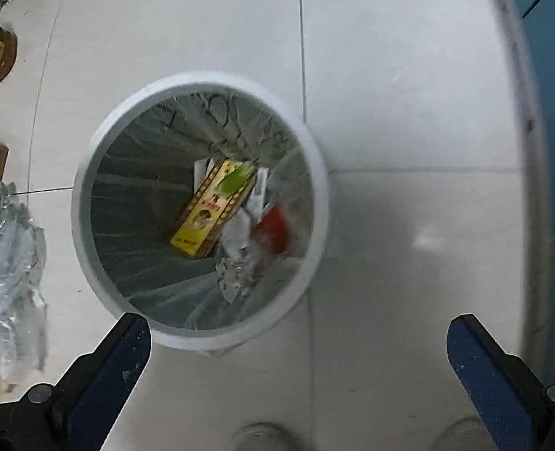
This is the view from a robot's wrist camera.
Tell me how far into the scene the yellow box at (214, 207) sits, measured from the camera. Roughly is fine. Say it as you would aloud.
forty-four centimetres
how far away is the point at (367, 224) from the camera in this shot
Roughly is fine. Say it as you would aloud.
fifty centimetres
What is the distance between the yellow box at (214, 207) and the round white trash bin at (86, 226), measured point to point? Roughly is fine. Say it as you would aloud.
seventeen centimetres
